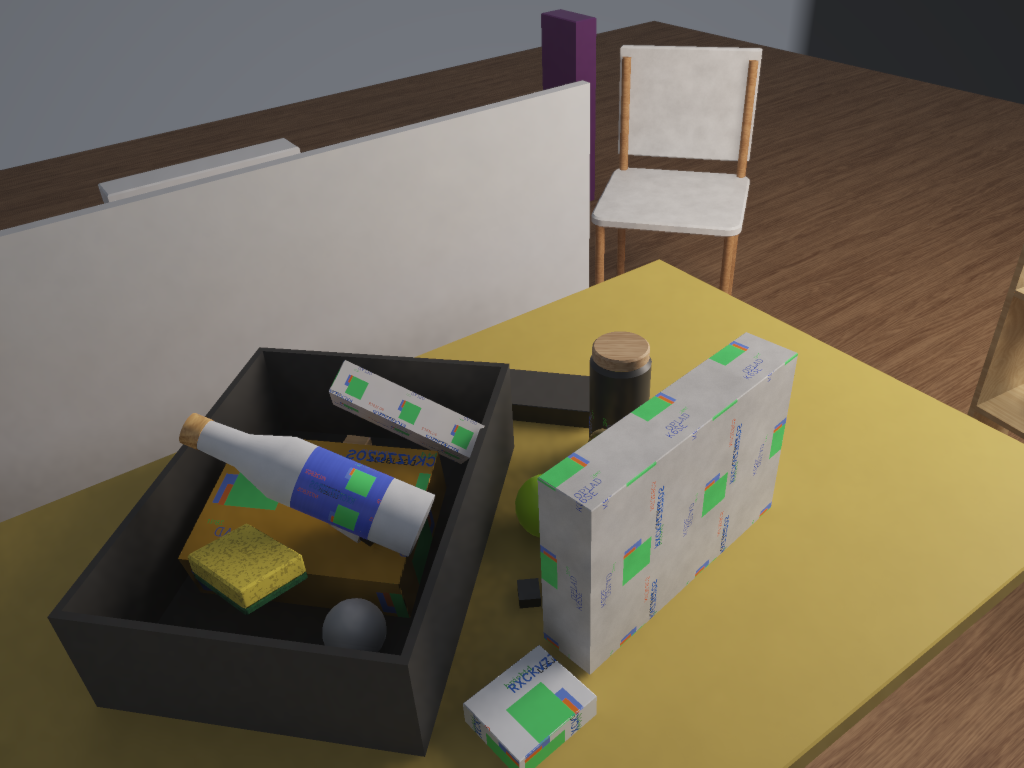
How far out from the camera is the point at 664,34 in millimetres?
6130

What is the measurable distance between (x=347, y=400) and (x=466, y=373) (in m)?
0.165

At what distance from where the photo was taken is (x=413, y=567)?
801mm

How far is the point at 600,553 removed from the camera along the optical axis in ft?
2.190

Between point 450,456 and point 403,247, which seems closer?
point 450,456

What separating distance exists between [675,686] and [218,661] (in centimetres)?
38.2

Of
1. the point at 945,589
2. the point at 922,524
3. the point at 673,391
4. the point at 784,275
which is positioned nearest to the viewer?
the point at 673,391

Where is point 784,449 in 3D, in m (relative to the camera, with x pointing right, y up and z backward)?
(0.317, -0.076, -0.981)

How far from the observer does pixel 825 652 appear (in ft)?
2.470

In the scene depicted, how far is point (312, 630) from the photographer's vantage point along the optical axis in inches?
31.34

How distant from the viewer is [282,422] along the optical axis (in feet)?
3.431

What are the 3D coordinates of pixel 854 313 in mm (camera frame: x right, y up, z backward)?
(1164, 240, -2868)

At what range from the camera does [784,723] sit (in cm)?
69.9

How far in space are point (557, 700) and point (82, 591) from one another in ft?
1.328

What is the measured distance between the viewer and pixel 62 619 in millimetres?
671

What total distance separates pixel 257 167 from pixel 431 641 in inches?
28.75

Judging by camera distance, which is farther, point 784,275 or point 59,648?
point 784,275

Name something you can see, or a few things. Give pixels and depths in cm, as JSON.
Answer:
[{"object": "box", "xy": [660, 497], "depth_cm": 70.4}]
